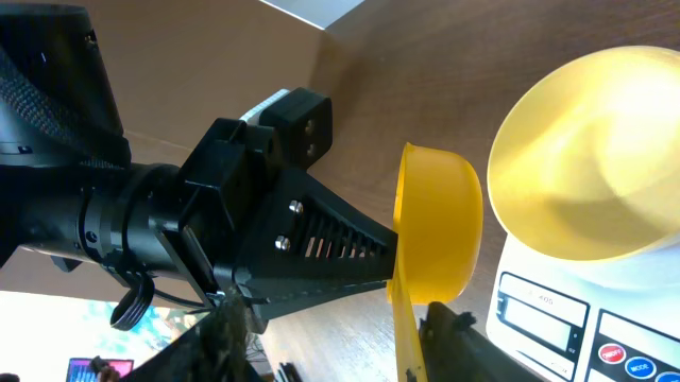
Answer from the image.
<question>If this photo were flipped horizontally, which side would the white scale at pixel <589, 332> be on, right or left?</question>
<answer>left</answer>
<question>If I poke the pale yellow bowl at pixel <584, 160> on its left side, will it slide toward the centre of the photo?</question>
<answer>no</answer>
